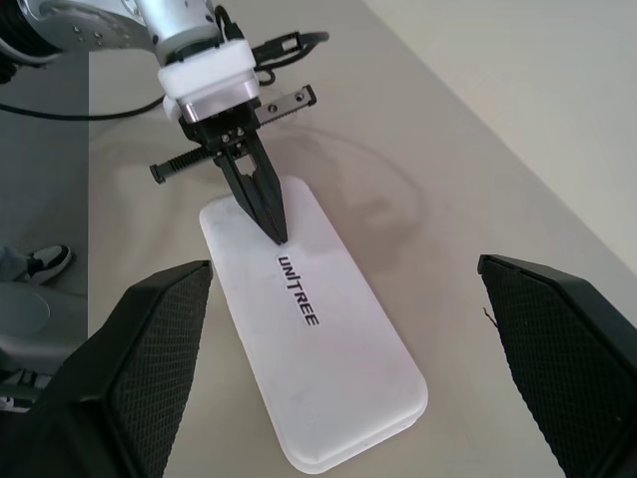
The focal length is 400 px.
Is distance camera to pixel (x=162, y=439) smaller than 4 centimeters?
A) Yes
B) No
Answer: B) No
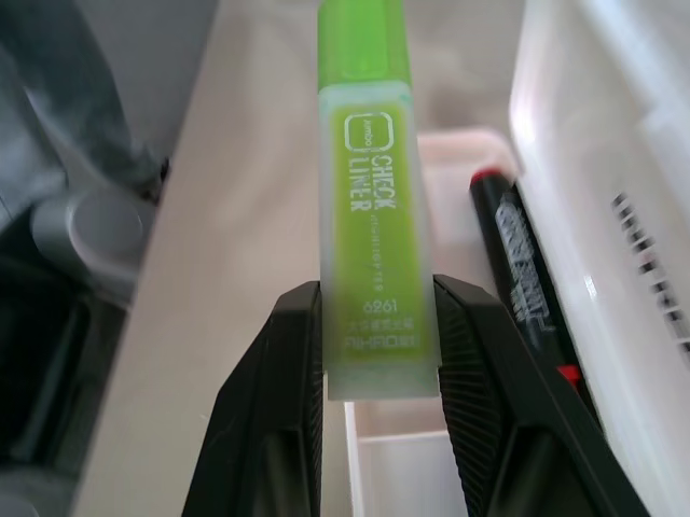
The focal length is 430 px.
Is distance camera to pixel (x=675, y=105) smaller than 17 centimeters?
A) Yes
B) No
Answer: A) Yes
